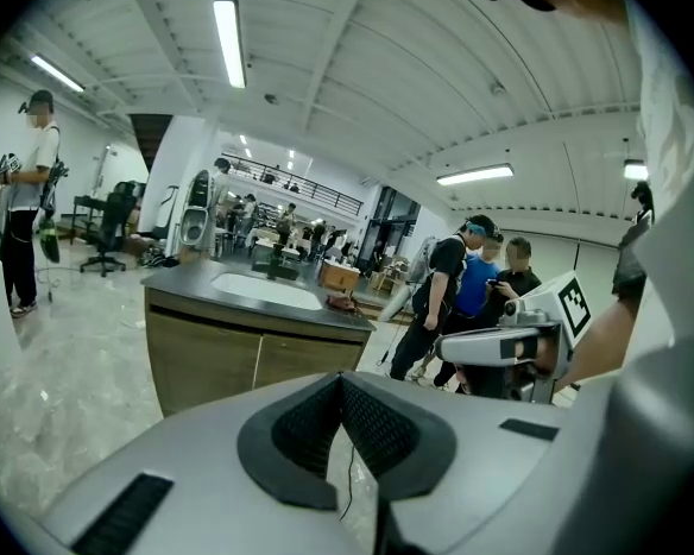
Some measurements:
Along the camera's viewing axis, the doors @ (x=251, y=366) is 53cm out.
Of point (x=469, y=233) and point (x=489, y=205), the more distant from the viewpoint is point (x=489, y=205).
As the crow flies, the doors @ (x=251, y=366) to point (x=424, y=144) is 312cm.
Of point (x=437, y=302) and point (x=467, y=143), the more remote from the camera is point (x=467, y=143).
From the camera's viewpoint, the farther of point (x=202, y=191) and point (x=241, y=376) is point (x=202, y=191).
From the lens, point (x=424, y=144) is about 217cm away.
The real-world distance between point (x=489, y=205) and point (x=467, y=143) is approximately 196cm.
